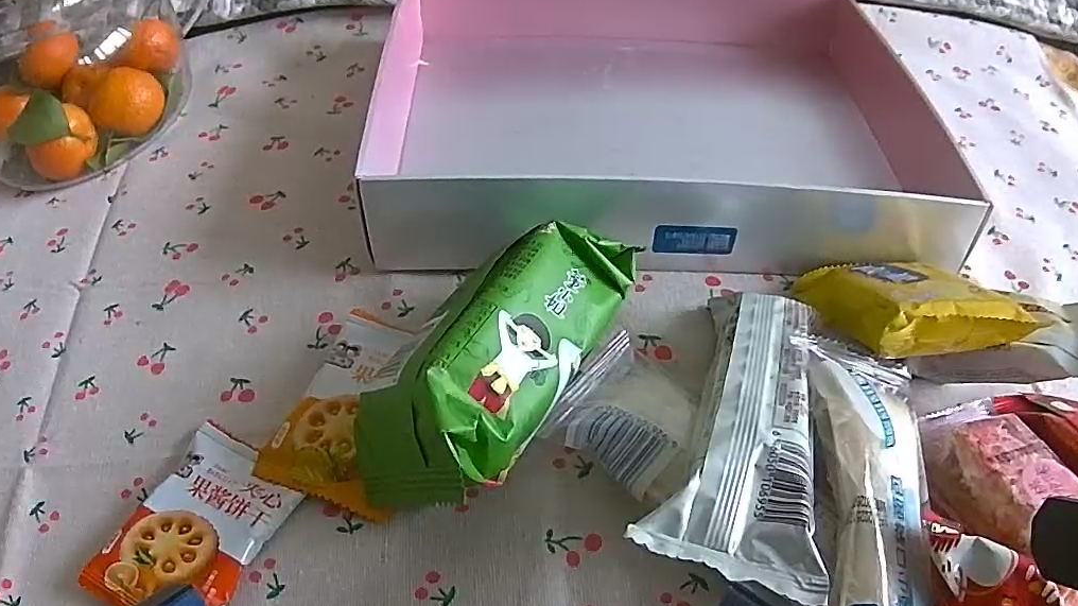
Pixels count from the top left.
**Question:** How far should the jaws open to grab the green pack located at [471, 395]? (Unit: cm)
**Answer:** around 4.1 cm

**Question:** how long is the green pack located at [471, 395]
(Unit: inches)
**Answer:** around 4.2 in

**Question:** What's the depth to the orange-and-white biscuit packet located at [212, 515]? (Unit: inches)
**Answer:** around 9.4 in

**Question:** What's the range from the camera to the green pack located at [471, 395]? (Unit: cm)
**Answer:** around 21.2 cm

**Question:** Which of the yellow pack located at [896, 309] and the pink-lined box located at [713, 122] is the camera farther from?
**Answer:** the pink-lined box

